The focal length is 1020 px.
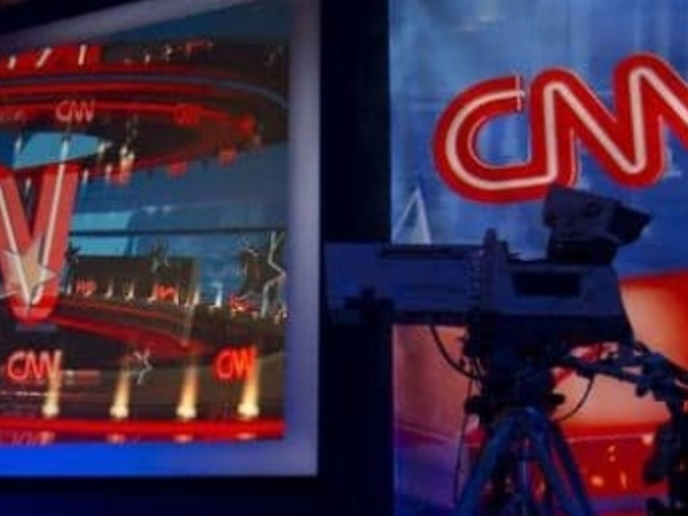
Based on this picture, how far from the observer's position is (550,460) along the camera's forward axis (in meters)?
2.46

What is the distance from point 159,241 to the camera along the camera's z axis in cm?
483

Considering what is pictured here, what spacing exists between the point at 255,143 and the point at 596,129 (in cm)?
154

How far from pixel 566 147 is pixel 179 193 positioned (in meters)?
1.80

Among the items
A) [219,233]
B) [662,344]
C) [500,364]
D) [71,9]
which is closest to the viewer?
[500,364]

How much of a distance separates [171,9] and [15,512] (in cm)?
269

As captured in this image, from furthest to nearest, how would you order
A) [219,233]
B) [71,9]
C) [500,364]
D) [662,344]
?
[71,9] → [219,233] → [662,344] → [500,364]

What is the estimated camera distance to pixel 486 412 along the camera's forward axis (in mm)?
2606

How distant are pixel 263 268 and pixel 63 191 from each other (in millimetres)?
1240

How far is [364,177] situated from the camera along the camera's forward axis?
4.77m

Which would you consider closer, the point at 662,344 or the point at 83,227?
the point at 662,344

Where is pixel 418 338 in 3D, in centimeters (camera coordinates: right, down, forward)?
(30, 33, 429)

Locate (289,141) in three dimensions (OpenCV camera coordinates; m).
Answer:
(-0.26, -0.54, 4.76)

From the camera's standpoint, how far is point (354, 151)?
4820 mm

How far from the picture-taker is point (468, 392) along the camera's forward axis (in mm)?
4091

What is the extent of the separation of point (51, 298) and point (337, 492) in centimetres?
174

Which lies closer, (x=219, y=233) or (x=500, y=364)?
(x=500, y=364)

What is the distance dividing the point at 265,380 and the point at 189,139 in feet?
4.24

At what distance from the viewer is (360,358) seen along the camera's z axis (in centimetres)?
452

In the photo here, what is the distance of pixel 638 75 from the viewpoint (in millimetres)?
4282

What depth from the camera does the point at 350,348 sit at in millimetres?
4544

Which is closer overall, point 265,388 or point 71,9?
point 265,388

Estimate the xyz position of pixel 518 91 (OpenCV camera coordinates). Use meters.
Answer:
(0.72, -0.70, 4.41)
